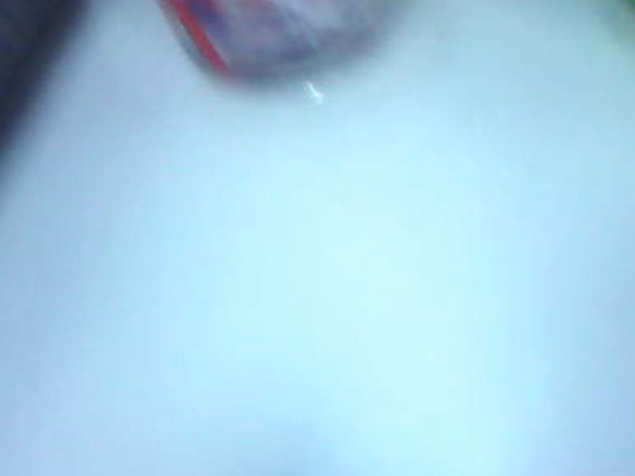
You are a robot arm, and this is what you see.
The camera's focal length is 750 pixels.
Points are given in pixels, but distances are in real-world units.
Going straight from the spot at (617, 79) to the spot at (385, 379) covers 10.5 cm.
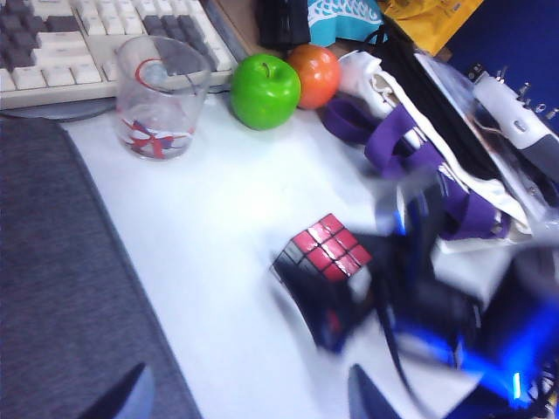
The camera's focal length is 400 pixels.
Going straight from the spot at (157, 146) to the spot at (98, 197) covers 7.6 cm.
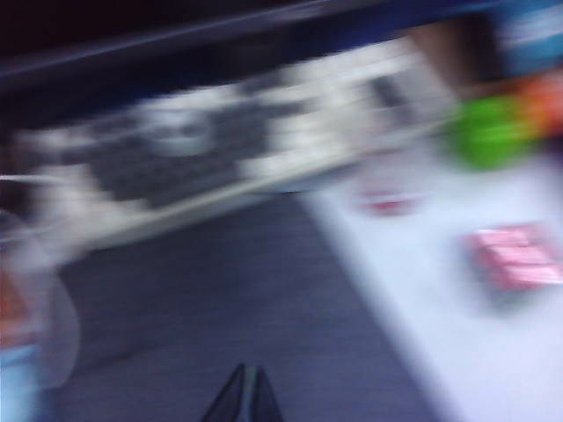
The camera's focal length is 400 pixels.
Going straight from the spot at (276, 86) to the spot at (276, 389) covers 31.3 cm.
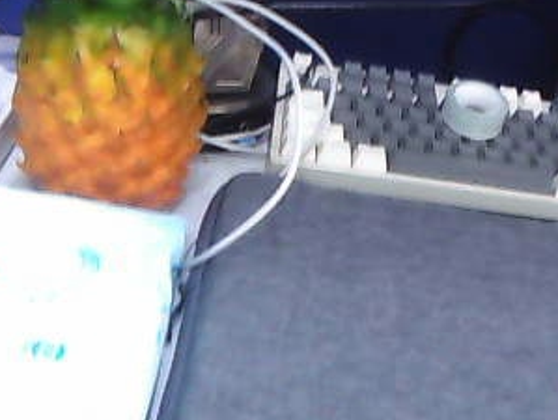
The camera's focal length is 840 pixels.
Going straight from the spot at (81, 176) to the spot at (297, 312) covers 15.0 cm.
